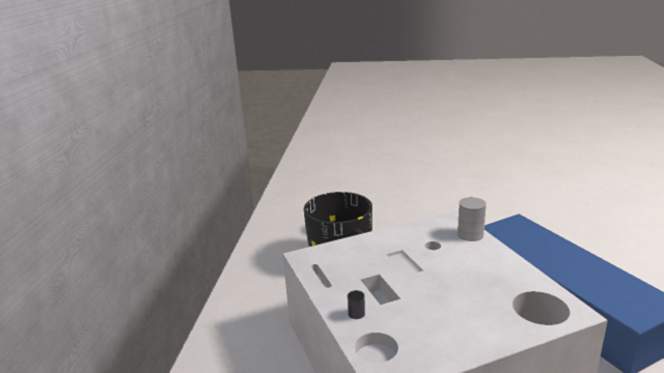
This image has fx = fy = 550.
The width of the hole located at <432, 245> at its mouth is 1.5 cm.
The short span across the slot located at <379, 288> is 1.8 cm.
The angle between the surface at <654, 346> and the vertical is 0°.
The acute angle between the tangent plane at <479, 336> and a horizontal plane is 0°.
